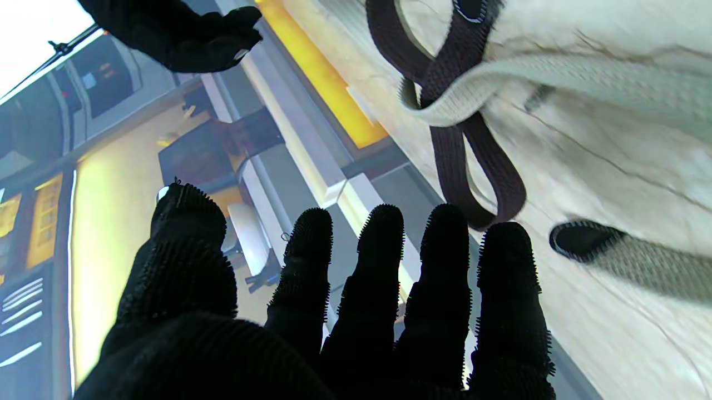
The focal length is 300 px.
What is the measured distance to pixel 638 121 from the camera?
140 millimetres

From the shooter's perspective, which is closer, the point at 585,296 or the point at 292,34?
the point at 585,296

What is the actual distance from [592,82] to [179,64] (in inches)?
10.76

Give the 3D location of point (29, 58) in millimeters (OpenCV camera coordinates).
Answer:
(-877, -418, 816)

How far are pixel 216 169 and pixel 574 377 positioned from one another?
0.650 m

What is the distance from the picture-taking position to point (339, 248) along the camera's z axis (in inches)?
19.24

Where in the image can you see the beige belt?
(555,77)

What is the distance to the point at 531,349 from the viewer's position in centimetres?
9.6

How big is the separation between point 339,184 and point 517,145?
0.341 metres

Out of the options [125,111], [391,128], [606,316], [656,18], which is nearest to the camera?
[656,18]

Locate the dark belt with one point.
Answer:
[472,167]

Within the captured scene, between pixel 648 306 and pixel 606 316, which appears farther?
pixel 606 316

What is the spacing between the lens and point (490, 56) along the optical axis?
205 millimetres

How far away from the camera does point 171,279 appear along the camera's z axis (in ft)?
0.210

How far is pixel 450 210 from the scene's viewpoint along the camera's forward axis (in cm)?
12.4

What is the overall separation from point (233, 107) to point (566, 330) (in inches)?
27.49

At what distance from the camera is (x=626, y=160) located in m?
0.157

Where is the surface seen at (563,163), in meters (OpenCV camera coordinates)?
(0.143, -0.031, 0.201)

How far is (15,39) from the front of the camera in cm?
77.5
